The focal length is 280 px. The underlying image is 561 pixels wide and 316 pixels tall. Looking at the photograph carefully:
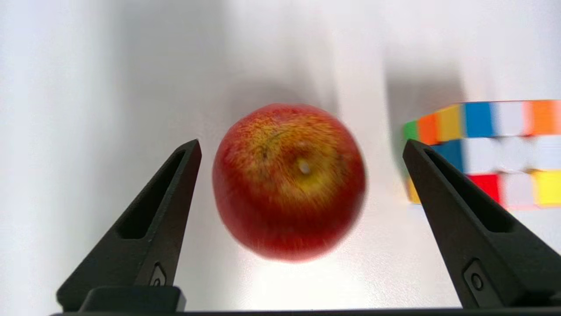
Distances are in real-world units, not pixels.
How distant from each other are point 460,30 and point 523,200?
136 millimetres

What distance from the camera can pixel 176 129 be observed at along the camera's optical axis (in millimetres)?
181

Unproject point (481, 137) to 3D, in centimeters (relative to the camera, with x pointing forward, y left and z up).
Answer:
(14.4, -10.2, 1.3)

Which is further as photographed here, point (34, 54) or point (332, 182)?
point (34, 54)

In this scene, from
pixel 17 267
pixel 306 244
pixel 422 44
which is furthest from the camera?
pixel 422 44

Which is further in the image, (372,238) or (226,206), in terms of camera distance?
(372,238)

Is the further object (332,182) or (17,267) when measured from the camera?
(17,267)

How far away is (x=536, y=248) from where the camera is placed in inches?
2.75

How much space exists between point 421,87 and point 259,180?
0.147 metres

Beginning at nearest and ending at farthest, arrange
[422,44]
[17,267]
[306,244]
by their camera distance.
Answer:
[306,244], [17,267], [422,44]

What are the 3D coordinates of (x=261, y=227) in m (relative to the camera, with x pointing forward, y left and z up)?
(0.125, 0.010, -0.029)

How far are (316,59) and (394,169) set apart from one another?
0.093 meters

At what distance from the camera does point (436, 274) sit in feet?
0.620

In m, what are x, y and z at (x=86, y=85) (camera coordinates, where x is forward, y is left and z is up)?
(0.177, 0.126, 0.048)

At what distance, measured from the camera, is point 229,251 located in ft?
0.581

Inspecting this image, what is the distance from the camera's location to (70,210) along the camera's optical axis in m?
0.169

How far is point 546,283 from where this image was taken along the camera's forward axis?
0.062m

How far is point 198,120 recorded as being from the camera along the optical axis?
0.183 metres

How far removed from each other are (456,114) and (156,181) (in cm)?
14.7

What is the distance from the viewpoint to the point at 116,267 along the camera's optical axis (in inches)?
2.62

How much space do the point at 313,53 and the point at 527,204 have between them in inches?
5.99

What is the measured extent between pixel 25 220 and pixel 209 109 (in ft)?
0.416

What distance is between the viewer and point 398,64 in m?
0.202
